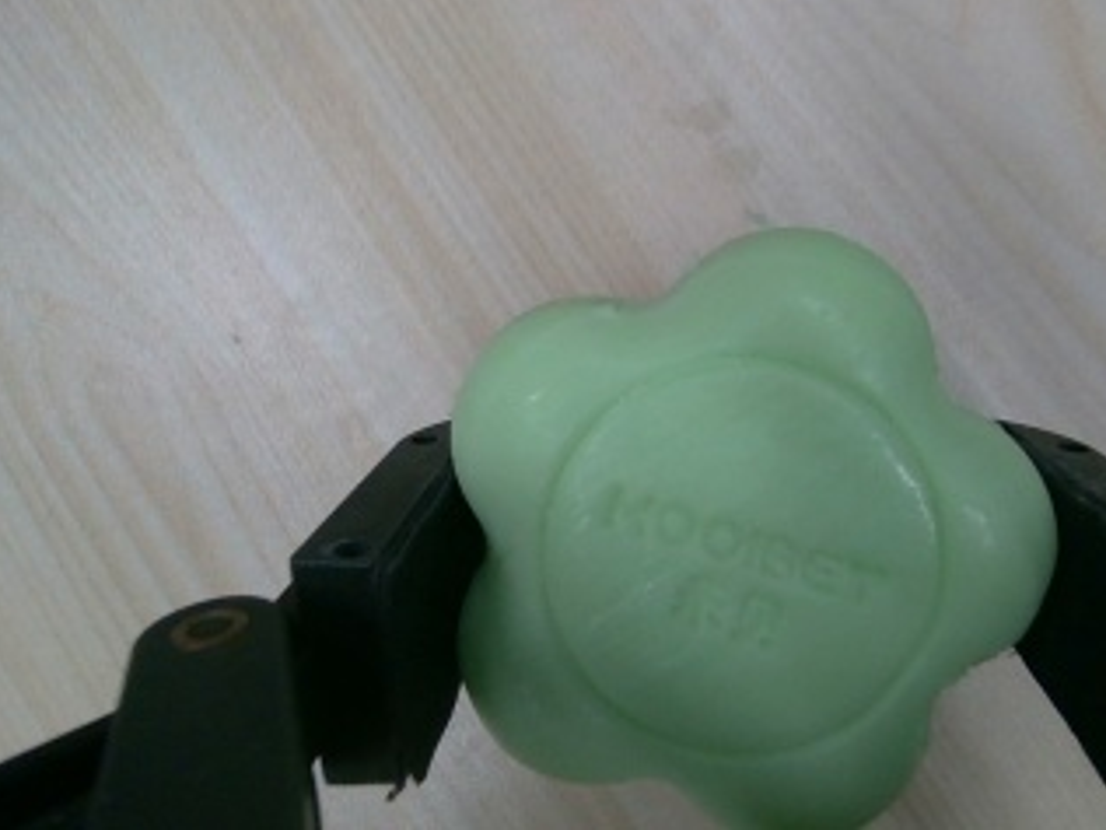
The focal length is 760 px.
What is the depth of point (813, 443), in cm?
6.7
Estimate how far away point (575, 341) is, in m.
0.071
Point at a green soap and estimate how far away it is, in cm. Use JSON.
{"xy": [768, 523], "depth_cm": 6.7}
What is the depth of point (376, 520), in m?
0.071
